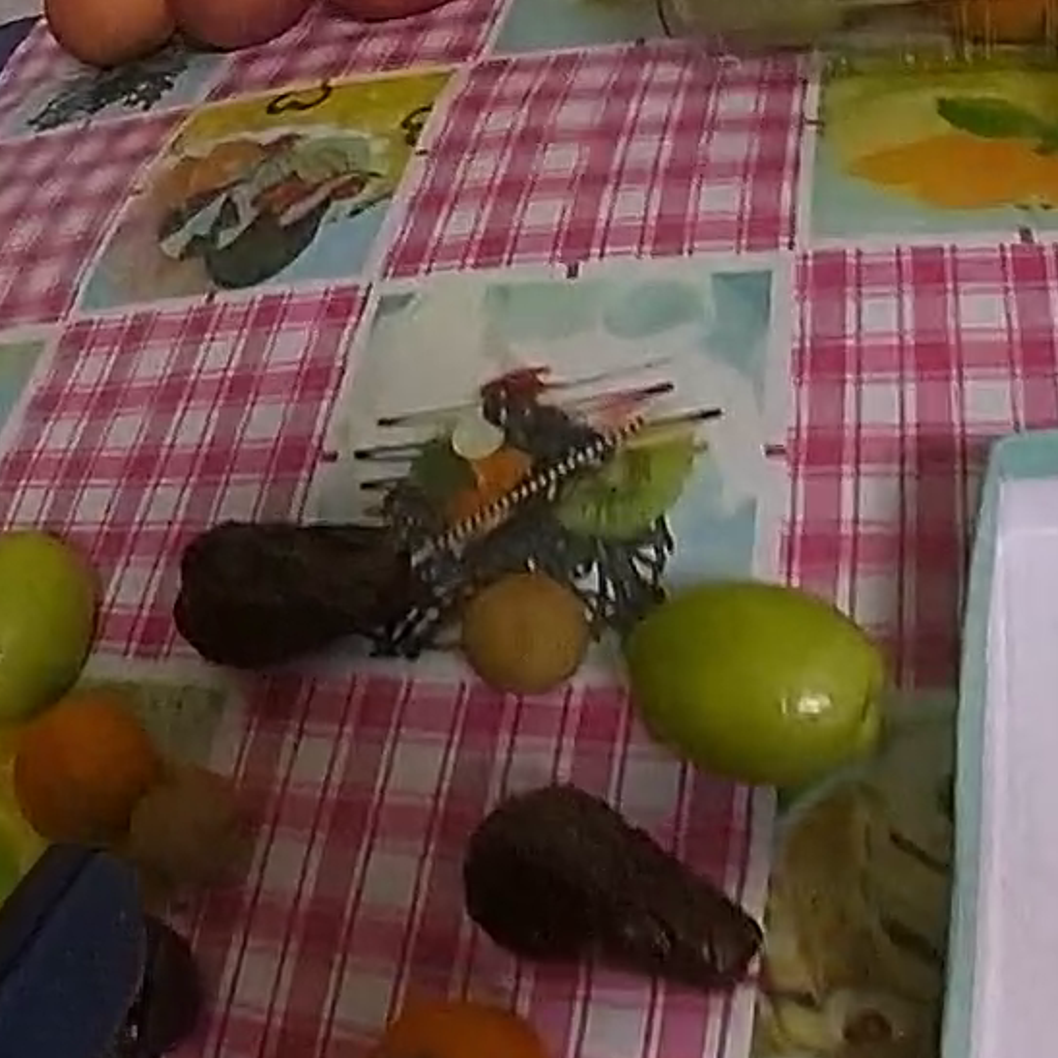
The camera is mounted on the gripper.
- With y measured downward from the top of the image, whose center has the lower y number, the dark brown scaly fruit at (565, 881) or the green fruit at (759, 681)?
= the green fruit
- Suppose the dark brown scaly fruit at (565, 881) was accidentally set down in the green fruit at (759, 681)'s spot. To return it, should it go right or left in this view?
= left
